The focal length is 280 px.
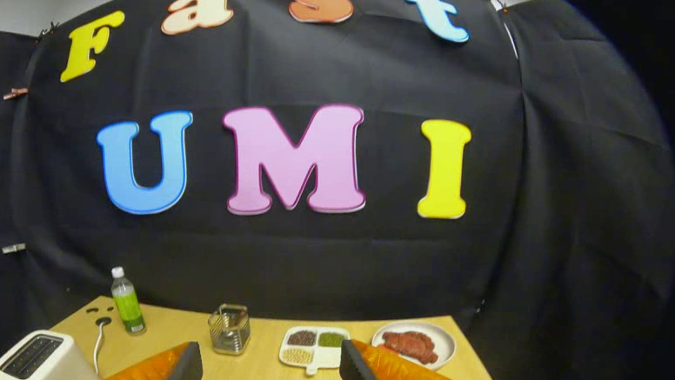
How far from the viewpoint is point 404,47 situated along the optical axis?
2.417ft

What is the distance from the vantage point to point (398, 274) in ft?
2.528

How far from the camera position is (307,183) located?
0.722 metres

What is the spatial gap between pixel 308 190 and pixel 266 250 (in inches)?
8.52

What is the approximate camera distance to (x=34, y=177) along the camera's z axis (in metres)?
0.606

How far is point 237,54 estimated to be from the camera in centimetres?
68.2

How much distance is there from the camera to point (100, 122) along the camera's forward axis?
646 mm

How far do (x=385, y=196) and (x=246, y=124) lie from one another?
1.366 ft

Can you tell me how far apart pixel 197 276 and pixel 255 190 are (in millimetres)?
338

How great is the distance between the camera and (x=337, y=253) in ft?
2.439

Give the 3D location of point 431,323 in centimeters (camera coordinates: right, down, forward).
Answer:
(28.1, 40.0, 68.3)

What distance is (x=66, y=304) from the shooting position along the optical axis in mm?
649

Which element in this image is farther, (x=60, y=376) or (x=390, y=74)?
(x=390, y=74)

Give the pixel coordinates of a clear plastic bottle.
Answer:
(127, 302)

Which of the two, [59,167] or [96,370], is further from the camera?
[59,167]

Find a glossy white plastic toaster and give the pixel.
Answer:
[37, 365]

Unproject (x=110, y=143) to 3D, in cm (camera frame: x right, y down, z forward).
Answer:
(-65.3, -19.4, 64.9)

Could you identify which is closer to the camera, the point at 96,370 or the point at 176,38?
the point at 96,370

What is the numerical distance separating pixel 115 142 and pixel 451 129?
977mm
